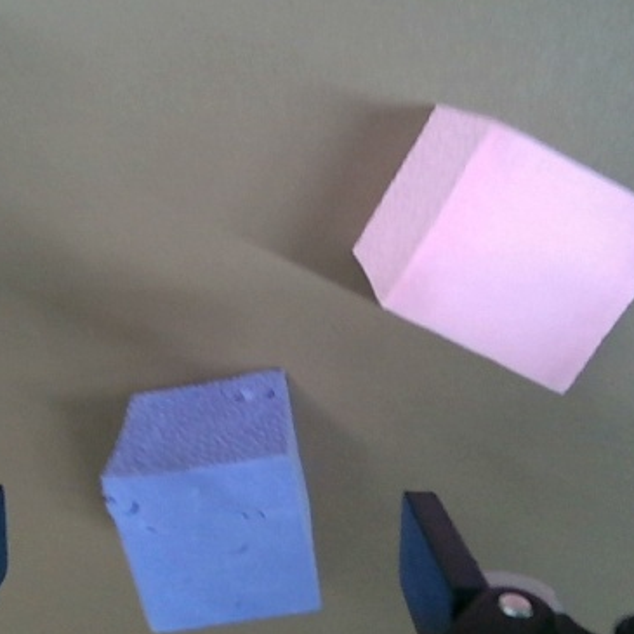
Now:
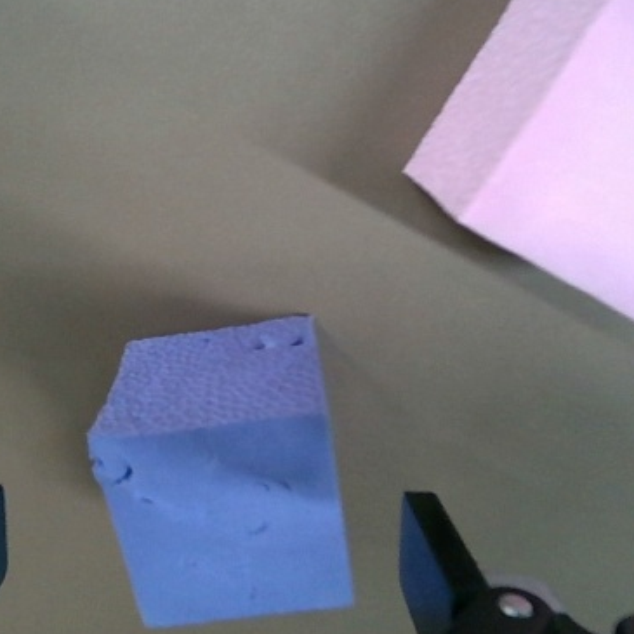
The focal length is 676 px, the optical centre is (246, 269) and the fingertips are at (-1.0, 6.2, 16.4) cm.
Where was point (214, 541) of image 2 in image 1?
[205, 560]
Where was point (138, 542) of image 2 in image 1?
[141, 560]
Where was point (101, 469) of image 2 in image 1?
[113, 504]
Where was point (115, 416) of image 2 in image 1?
[123, 461]
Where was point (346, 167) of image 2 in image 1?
[305, 249]
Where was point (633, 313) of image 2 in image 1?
[523, 371]
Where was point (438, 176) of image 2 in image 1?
[373, 262]
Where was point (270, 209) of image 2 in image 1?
[245, 283]
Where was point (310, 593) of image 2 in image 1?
[284, 601]
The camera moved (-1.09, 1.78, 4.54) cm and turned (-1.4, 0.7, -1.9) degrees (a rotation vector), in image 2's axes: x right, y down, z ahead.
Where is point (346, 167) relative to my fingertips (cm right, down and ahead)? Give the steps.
Match in image 1: (305, 249)
Lens distortion: small
Corrected for the turn = (305, 249) rotated by (1.4, -0.7, 1.9) degrees = (298, 234)
Parallax in y = 234 − 167 = 67 px
Pixels from centre = 234 − 269 = -35 px
Depth = (focal length × move down − pixels from centre × move ahead) ÷ parallax = (676 × 1.78 − (-35) × 4.54) ÷ 67 = (1203.28 − (-158.9)) ÷ 67 = 1362.18 ÷ 67 = 20.3 cm
Right of the camera = (x − centre x) × depth ÷ focal length = (346 − 246) × 20.3 ÷ 676 = 3.0 cm
Down from the camera = (y − centre y) × depth ÷ focal length = (167 − 269) × 20.3 ÷ 676 = -3.1 cm
From the fingertips = (right, down, depth) − fingertips = (3.0, -3.1, 20.3) − (-1.0, 6.2, 16.4) = (4.0, -9.3, 3.9) cm
Between the fingers? no
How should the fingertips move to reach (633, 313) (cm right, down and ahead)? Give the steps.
Match in image 1: (523, 371)
Lens distortion: small
Corrected for the turn = (523, 371) rotated by (1.4, -0.7, 1.9) degrees = (509, 363)
Parallax in x = 509 − 633 = -124 px
Pixels from centre = 509 − 246 = 263 px
Depth = (focal length × move right − pixels from centre × move ahead) ÷ parallax = (676 × (-1.09) − 263 × 4.54) ÷ (-124) = (-736.84 − 1194.02) ÷ (-124) = -1930.86 ÷ (-124) = 15.6 cm
Right of the camera = (x − centre x) × depth ÷ focal length = (633 − 246) × 15.6 ÷ 676 = 8.9 cm
Down from the camera = (y − centre y) × depth ÷ focal length = (313 − 269) × 15.6 ÷ 676 = 1.0 cm
From the fingertips = (right, down, depth) − fingertips = (8.9, 1.0, 15.6) − (-1.0, 6.2, 16.4) = (9.9, -5.2, -0.8) cm
Between the fingers? no
